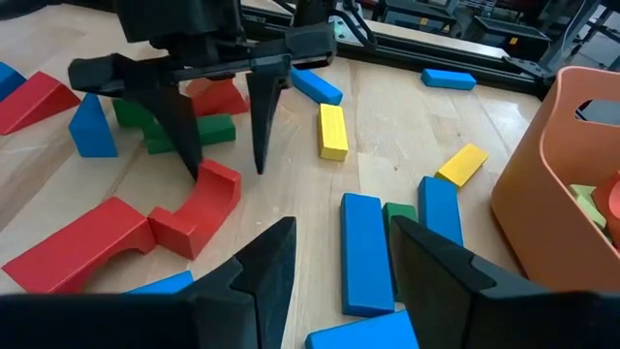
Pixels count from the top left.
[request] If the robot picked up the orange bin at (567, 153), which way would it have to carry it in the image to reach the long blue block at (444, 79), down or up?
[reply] up
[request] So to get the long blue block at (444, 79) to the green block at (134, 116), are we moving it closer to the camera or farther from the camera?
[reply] closer
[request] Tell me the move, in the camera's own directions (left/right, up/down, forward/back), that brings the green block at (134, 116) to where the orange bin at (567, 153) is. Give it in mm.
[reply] right: 388 / down: 30 / forward: 17
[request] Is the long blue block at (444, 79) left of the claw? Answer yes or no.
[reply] no
